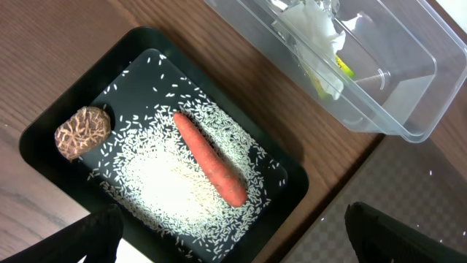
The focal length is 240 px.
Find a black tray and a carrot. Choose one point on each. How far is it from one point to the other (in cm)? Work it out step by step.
Black tray: at (66, 174), depth ≈ 26.5 cm
Carrot: at (224, 180), depth ≈ 27.7 cm
Gap across the image ≈ 17.9 cm
Depth gap = 27.7 − 26.5 = 1.2 cm
Total distance = √(gap across the image² + depth gap²) = √(17.9² + 1.2²) = 17.9 cm
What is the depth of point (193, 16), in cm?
30.3
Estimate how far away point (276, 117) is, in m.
0.324
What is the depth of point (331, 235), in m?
0.334
